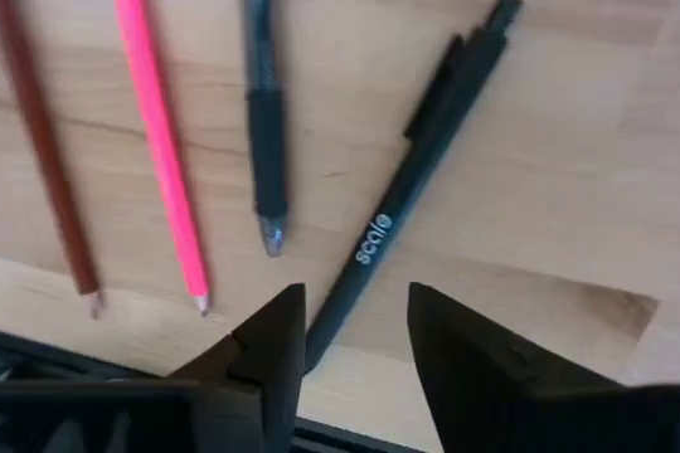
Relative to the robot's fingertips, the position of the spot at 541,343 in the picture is lower.
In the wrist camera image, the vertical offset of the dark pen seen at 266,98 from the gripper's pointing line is 1.9 in up.
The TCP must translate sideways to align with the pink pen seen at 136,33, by 2.5 in left.
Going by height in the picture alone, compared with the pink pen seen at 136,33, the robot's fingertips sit lower.
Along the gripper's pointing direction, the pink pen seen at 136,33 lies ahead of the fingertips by 1.4 in.
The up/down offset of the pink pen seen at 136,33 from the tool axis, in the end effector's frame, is 2.7 in up.
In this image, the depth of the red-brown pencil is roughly 5.4 in.
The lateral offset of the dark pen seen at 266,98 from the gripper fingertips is 1.0 in left.
